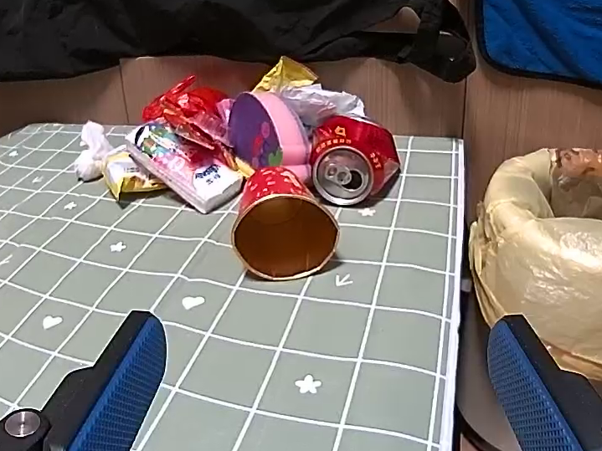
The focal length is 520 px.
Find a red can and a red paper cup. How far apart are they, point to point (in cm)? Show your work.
Red can: at (353, 160), depth: about 43.7 cm
Red paper cup: at (283, 235), depth: about 36.2 cm
Gap in the image plane: about 7.8 cm
Depth gap = 43.7 - 36.2 = 7.5 cm
Total distance = sqrt(gap in the image plane^2 + depth gap^2) = sqrt(7.8^2 + 7.5^2) = 10.8 cm
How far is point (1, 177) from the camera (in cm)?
53.3
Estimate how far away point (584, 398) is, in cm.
8.0
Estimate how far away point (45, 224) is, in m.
0.434
